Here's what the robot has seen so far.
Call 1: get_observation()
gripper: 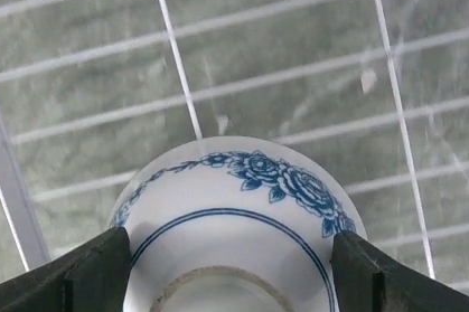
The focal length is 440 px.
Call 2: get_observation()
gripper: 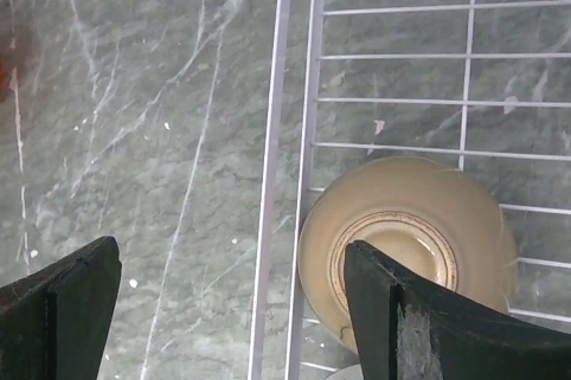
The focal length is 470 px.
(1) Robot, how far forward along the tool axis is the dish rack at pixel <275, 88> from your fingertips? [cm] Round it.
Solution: ~10 centimeters
